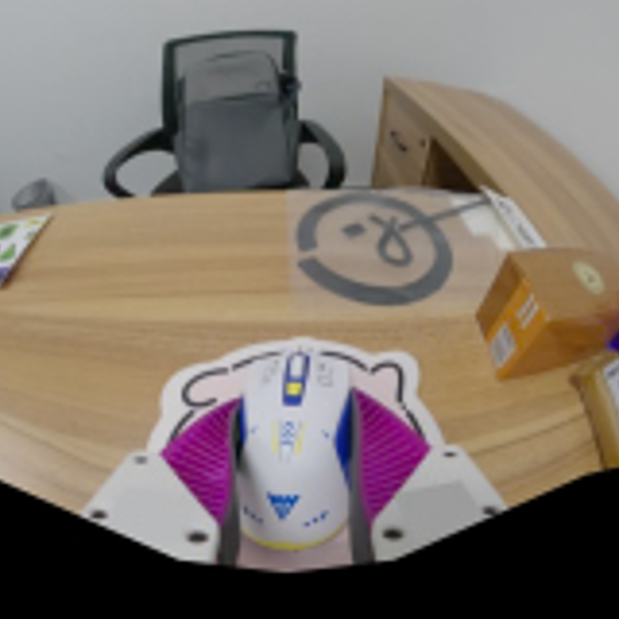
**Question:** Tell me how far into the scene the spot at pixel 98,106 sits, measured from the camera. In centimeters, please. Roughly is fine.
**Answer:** It's about 114 cm away.

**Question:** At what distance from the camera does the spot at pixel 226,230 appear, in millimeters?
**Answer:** Somewhere near 334 mm.

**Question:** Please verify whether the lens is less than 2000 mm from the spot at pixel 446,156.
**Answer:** Yes

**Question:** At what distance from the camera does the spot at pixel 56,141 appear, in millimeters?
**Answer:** Approximately 1212 mm.

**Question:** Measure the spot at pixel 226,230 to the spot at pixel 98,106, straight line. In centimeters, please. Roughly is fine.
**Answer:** They're about 148 cm apart.

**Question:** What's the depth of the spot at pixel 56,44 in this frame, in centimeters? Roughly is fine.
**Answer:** Roughly 82 cm.

